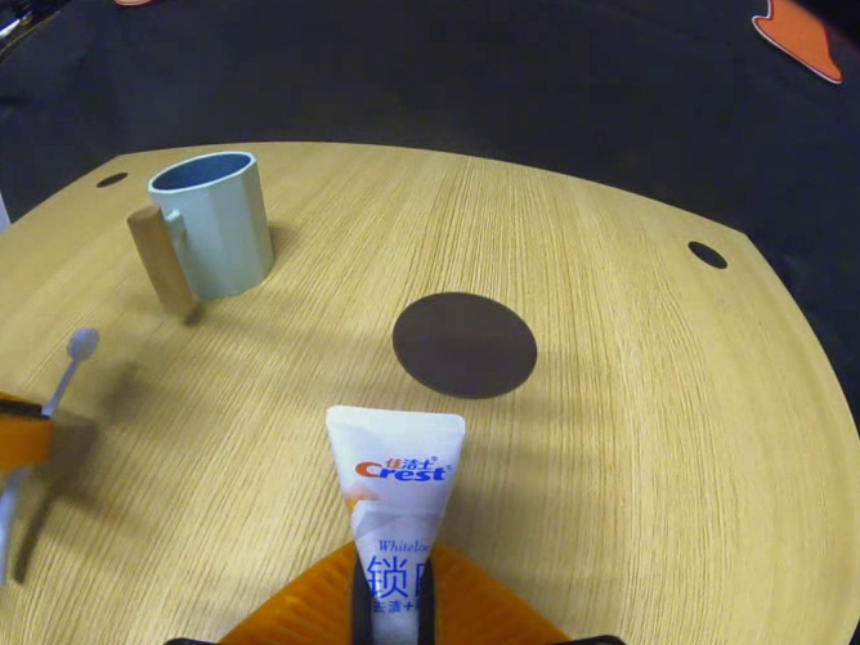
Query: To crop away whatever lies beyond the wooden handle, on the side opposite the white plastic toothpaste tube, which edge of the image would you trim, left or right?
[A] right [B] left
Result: B
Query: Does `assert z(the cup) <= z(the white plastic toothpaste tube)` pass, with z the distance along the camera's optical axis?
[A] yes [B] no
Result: B
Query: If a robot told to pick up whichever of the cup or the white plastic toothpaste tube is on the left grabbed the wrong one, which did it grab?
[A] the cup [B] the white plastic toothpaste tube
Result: B
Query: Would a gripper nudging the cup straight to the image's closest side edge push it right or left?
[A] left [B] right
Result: A
